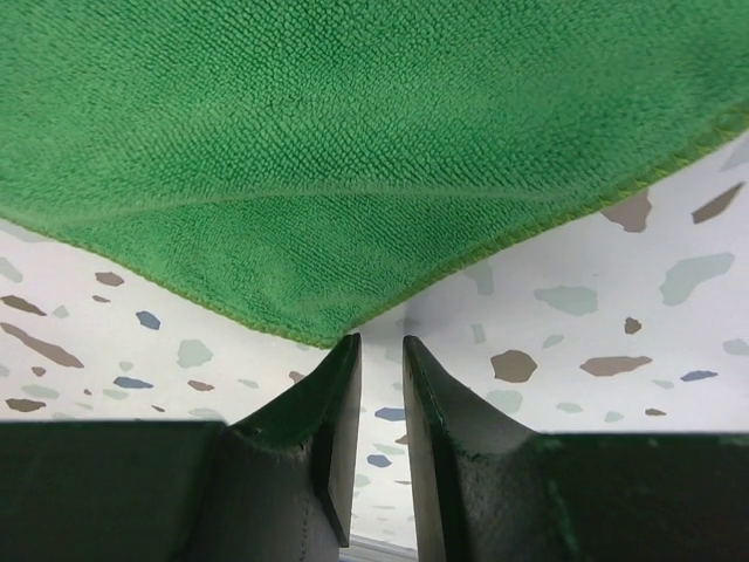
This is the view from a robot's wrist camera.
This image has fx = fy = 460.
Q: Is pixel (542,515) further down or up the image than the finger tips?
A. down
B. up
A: A
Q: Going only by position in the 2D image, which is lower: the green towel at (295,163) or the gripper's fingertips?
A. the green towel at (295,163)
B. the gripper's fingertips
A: B
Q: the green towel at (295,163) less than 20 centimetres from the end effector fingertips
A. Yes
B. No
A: A
